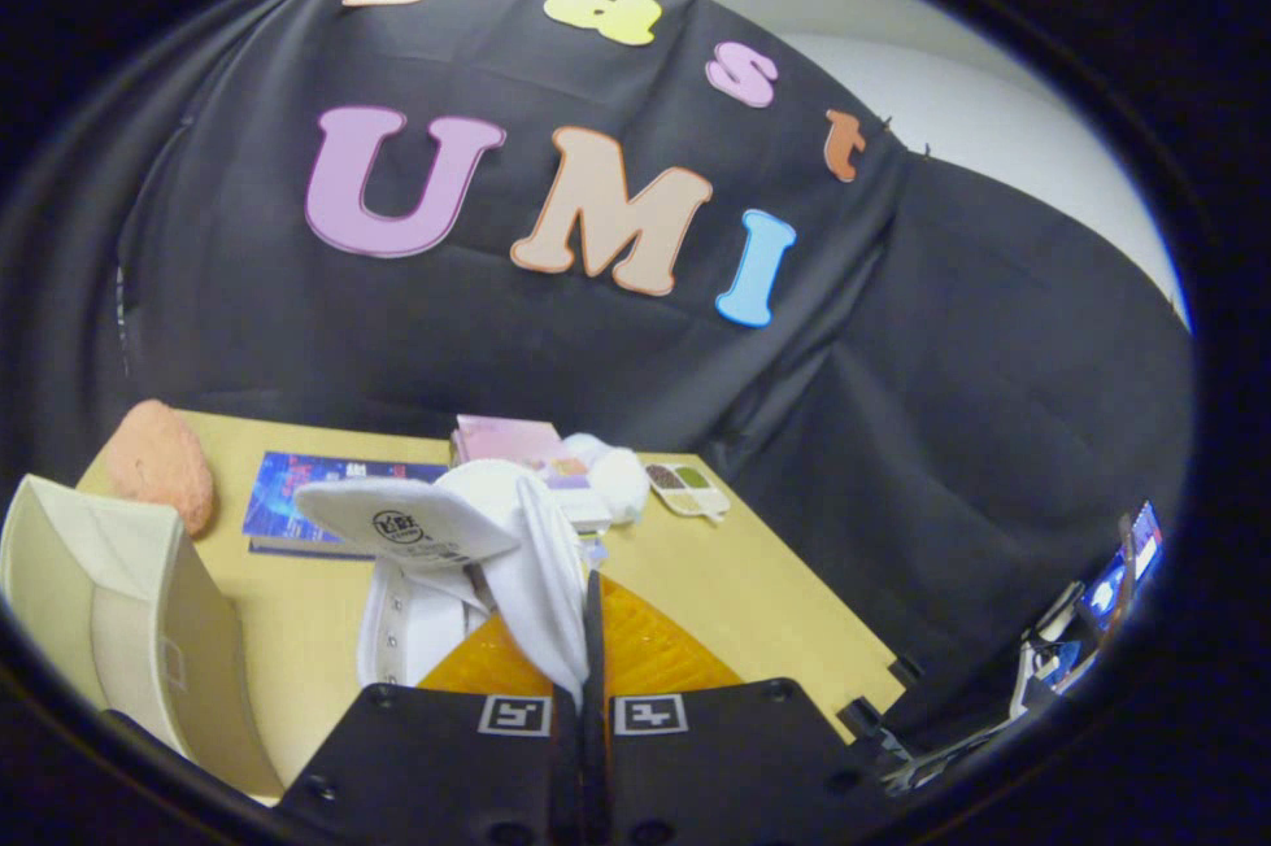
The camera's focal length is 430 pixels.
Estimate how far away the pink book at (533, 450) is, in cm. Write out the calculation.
Real size ≈ 19.4 cm
Opposite edges: (458, 427), (585, 466)
Size in pixels = sqrt((585 - 458)^2 + (466 - 427)^2) = 133 px
Distance = focal length * real size / size in pixels = 430 * 19.4 / 133 = 62.7 cm
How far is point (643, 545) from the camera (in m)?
0.621
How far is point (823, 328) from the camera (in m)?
1.036
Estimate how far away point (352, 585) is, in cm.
38.0
